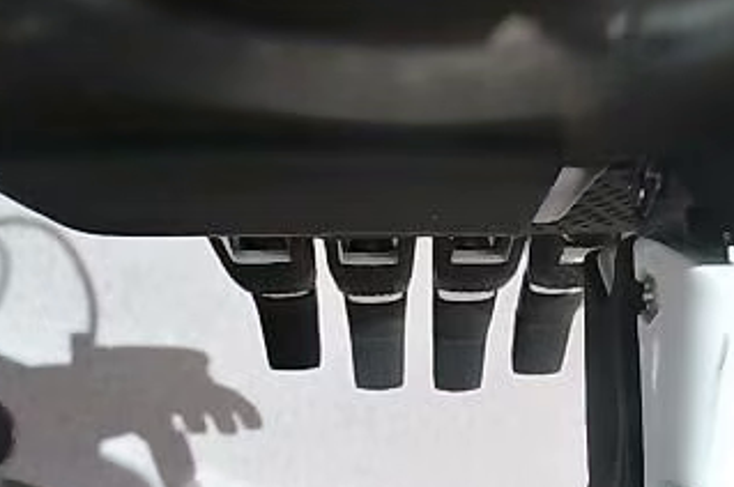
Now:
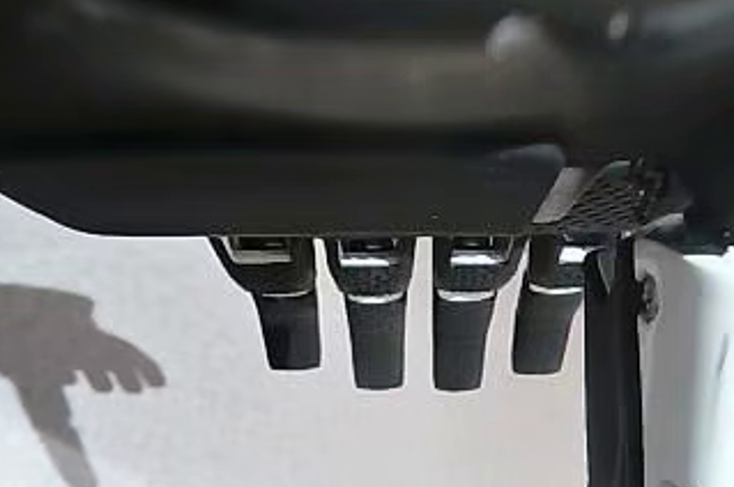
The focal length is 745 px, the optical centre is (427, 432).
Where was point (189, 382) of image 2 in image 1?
[324, 403]
